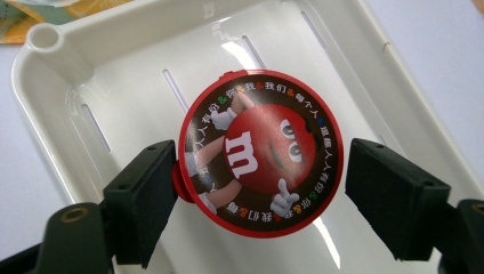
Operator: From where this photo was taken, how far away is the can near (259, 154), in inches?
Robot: 3.2 inches
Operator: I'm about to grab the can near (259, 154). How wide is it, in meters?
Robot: 0.055 meters
